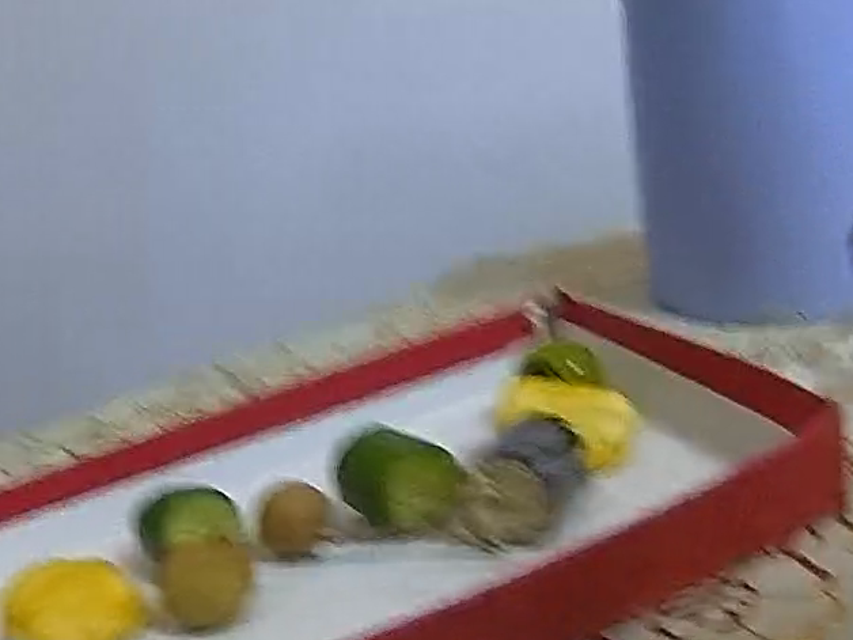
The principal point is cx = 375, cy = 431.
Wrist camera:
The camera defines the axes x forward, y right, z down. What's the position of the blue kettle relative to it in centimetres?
(41.8, 18.6, -15.9)
